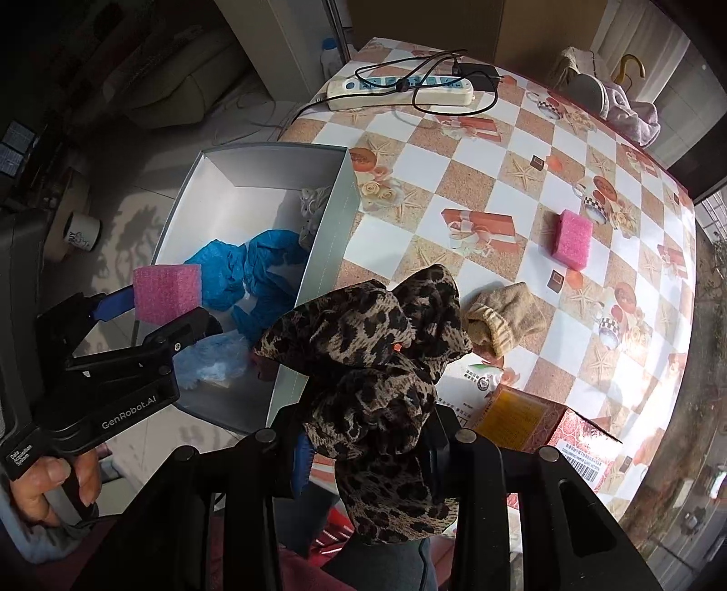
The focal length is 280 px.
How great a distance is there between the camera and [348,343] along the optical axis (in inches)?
3.52

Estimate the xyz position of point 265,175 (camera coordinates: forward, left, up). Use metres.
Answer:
(0.320, 0.132, 0.177)

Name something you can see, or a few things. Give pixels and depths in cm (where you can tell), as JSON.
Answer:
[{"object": "white cup", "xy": [84, 232]}, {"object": "box", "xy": [334, 237], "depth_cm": 27.1}, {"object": "sponge", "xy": [166, 292], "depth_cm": 15.1}, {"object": "checkered tablecloth", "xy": [522, 182], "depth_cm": 30.6}, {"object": "tan sock", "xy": [504, 318], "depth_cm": 25.4}, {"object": "leopard-print cloth", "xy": [381, 364], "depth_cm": 9.0}]

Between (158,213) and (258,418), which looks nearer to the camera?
(258,418)

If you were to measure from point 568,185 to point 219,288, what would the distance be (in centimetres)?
47.7

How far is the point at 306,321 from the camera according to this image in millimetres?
110

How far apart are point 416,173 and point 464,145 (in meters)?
0.088

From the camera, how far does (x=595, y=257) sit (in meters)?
0.279

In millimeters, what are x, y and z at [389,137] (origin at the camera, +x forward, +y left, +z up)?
(340, -32, 242)

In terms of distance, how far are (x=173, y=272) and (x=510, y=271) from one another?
32.9 cm

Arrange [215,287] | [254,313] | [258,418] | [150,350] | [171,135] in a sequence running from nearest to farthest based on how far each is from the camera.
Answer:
[150,350] < [258,418] < [215,287] < [254,313] < [171,135]

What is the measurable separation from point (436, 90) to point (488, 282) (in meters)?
0.295

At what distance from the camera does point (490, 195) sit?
12.23 inches

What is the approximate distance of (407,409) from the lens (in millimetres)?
82

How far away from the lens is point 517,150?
31.1 centimetres

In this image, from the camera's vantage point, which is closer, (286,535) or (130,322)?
(286,535)

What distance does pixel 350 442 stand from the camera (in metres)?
0.086

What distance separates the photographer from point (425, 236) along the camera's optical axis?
31.5 centimetres
